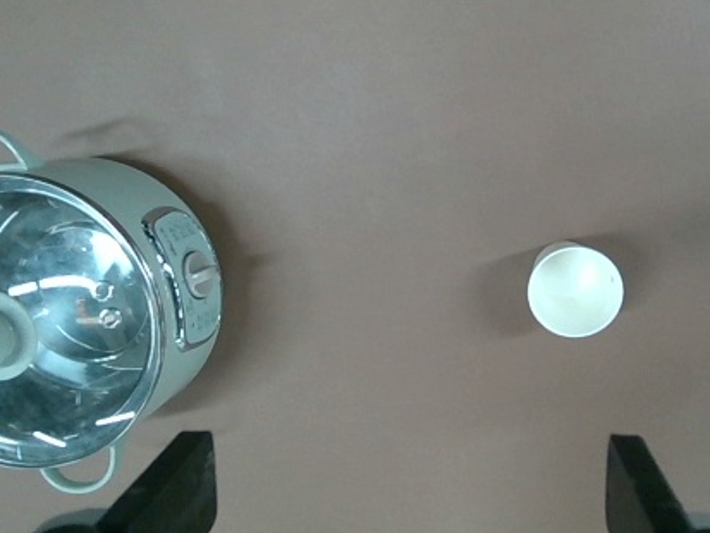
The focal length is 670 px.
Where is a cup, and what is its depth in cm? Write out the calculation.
Position in the image: (575, 287)
Edges: (530, 276), (619, 306)
Span in pixels = sqrt((619 - 530)**2 + (306 - 276)**2) = 94 px
True span ~ 7.7 cm
Distance = focal length * true span / span in pixels = 670 * 7.7 / 94 = 54.9 cm
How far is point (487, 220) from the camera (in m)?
0.627
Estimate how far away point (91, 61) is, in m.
0.624
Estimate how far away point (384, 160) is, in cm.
62.4
